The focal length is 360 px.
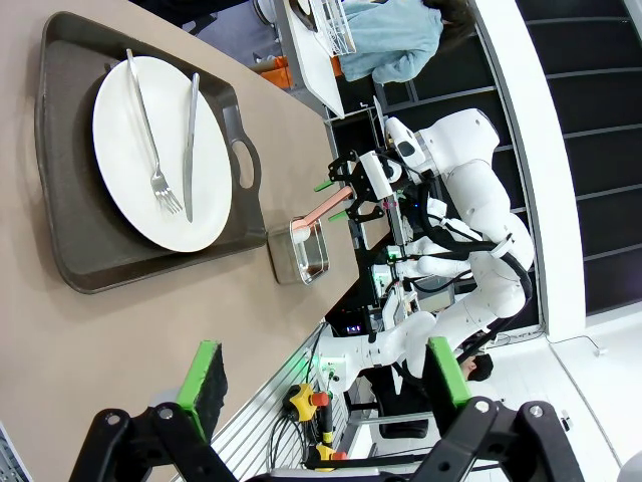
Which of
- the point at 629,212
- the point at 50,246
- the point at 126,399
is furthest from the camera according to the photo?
the point at 629,212

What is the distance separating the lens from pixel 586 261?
4.056 meters

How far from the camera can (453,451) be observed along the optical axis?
0.080 m

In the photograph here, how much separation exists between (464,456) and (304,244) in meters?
0.732

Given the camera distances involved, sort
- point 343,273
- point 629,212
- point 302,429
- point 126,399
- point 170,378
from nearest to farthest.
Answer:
1. point 126,399
2. point 170,378
3. point 302,429
4. point 343,273
5. point 629,212

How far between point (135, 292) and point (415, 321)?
2.992 ft

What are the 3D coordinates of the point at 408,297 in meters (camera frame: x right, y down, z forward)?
(0.708, 0.406, 2.824)

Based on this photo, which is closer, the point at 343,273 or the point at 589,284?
the point at 343,273

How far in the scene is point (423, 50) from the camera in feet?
5.750

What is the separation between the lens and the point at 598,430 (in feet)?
7.239

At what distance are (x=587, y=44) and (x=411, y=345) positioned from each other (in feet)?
16.837

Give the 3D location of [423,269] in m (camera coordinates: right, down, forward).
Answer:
(0.626, 0.138, 2.131)

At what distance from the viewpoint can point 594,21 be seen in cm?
330.6

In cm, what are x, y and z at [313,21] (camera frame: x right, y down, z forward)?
(-2.6, -95.8, 135.6)

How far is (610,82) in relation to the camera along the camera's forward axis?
11.342ft

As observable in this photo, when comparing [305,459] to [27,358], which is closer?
[27,358]

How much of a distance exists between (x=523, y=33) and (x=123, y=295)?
5320 millimetres

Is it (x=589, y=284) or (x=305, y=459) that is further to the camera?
(x=589, y=284)

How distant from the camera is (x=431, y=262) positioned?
6.981 feet

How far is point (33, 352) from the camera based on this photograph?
8.71 inches

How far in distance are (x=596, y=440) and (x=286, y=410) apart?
9.708 ft

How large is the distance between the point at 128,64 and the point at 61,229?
211 millimetres

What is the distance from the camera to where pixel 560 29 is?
11.606ft
